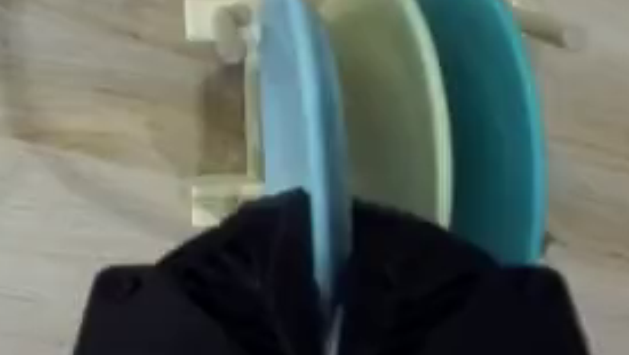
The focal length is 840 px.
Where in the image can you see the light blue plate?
[300, 99]

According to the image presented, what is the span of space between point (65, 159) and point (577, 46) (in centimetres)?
19.7

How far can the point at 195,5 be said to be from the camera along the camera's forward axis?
278mm

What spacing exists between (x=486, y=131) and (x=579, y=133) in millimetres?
125

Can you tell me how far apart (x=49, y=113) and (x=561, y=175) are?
199 mm

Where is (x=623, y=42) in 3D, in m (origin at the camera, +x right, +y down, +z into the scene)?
(0.120, -0.053, 0.322)

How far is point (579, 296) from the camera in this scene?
1.165 feet

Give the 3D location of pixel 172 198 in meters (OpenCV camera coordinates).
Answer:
(-0.053, 0.008, 0.315)

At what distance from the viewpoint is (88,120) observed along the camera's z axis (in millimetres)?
301

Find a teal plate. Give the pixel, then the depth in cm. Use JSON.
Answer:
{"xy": [490, 99], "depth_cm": 22.1}

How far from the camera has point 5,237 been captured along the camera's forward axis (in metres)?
0.311

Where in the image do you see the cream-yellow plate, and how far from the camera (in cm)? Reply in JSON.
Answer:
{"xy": [392, 99], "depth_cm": 22.5}

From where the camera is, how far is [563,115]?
1.078 feet

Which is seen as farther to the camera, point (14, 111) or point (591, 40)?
point (591, 40)

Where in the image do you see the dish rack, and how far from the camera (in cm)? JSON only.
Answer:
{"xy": [223, 21], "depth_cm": 27.6}

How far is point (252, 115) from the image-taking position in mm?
300

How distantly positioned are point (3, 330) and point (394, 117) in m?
0.186

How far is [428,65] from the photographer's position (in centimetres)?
21.4

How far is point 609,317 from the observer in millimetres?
360

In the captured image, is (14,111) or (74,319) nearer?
(14,111)
